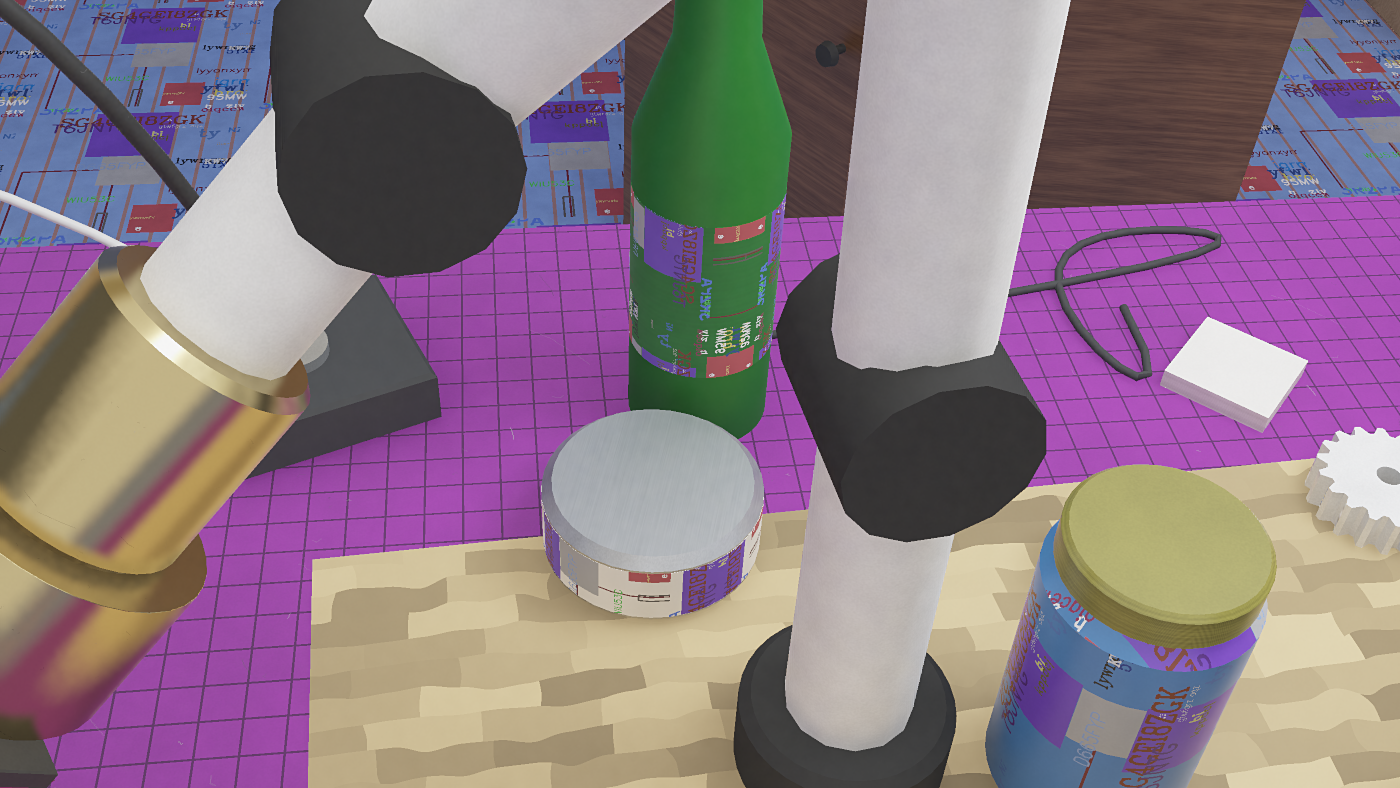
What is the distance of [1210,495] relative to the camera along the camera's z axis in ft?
1.47

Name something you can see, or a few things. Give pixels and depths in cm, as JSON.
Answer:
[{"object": "jar", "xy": [1131, 633], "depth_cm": 42.3}]

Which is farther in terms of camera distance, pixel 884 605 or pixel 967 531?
pixel 967 531

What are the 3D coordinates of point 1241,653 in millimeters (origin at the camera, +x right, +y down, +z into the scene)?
(157, 75, 430)

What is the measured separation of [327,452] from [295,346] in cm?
25.7

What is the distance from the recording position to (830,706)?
466mm

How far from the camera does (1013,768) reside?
49.1cm

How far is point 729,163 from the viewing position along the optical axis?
531 mm

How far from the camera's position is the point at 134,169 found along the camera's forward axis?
7.292 ft

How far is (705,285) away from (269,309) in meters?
0.24

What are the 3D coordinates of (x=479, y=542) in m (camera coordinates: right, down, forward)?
(-0.087, 0.058, 0.583)

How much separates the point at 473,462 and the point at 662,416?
0.09 m

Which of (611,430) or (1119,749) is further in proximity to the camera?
(611,430)

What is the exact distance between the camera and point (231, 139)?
2.29 metres

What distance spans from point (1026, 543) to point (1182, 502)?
5.97 inches

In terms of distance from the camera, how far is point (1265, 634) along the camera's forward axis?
56.6cm

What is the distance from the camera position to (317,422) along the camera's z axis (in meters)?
0.60
